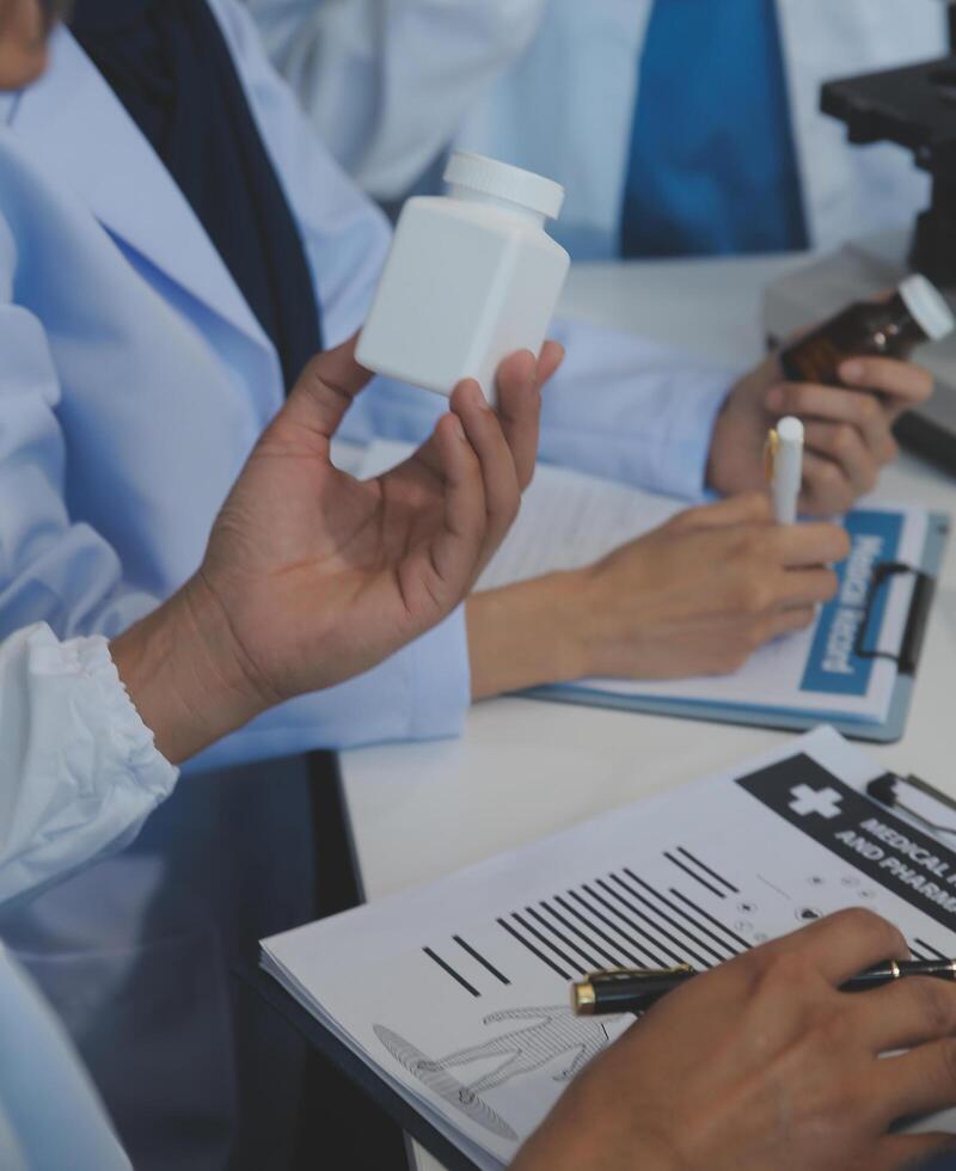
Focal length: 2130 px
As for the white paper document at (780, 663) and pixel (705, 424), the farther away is pixel (705, 424).
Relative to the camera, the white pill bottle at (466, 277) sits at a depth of 73.5 cm.
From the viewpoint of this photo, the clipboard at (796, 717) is 89.9 cm away.
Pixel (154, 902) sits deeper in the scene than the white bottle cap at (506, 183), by 23.2 cm.
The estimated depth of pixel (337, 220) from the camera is 117.1 cm.
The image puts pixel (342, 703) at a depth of 90.1 cm.
